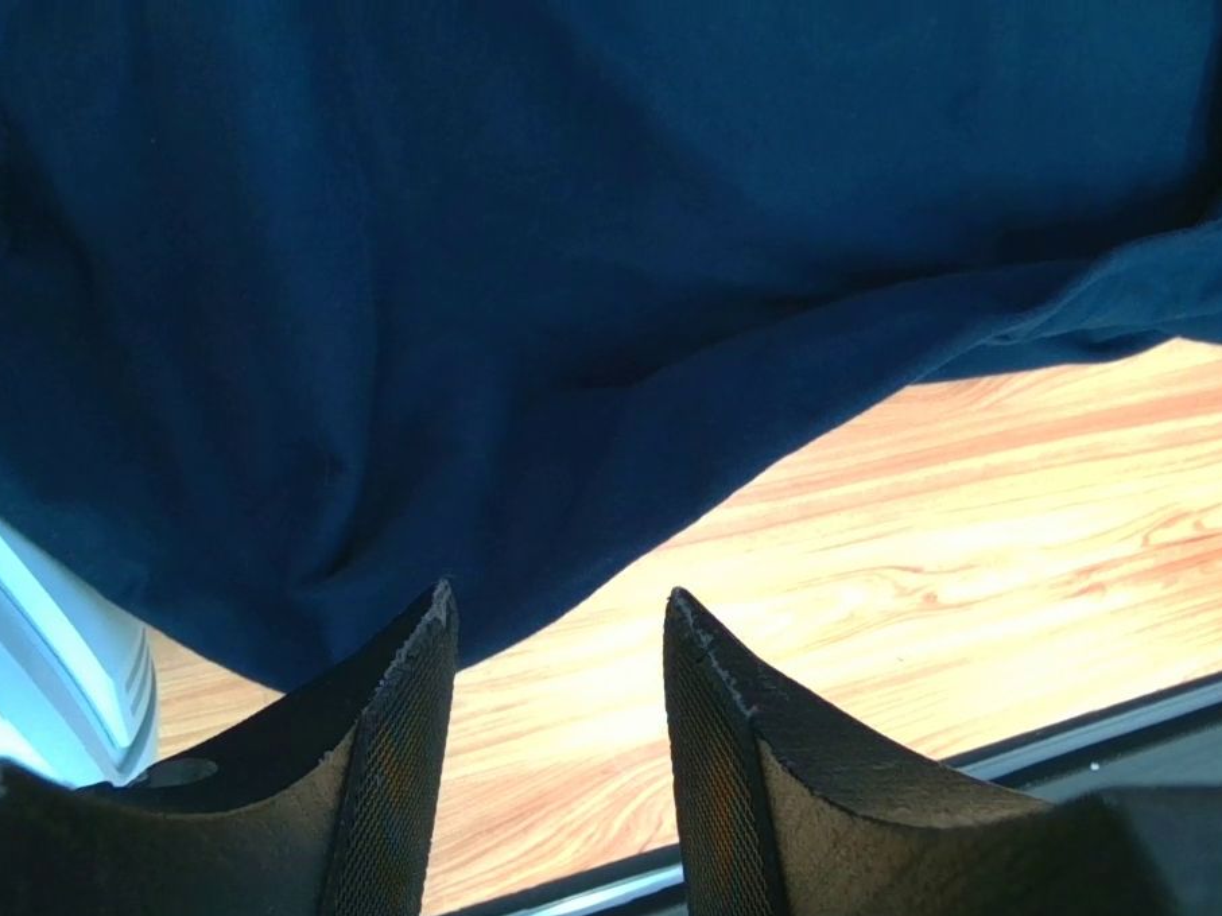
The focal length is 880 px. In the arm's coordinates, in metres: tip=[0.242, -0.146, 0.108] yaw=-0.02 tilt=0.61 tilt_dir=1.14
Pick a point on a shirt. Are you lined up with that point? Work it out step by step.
Shirt: at (499, 263)
Spot straight below the gripper: (470, 457)
Error right in the image ≈ 0.010 m
Error up in the image ≈ 0.049 m
Image right, in the arm's axes = (cos(yaw), sin(yaw)) = (cos(-0.02), sin(-0.02)) = (1.000, -0.020)
Image up, in the arm's axes = (-sin(yaw), cos(yaw)) = (0.020, 1.000)
Move = error right × image right + error up × image up = 0.010 × (1.000, -0.020) + 0.049 × (0.020, 1.000) = (0.011, 0.049) m
Target = tip + move = (0.242, -0.146) + (0.011, 0.049) = (0.253, -0.097) m
Length of the move = √(0.011² + 0.049²) = 0.050 m
Lined up (within 0.02 m)? 0.050 ≥ 0.02, so no
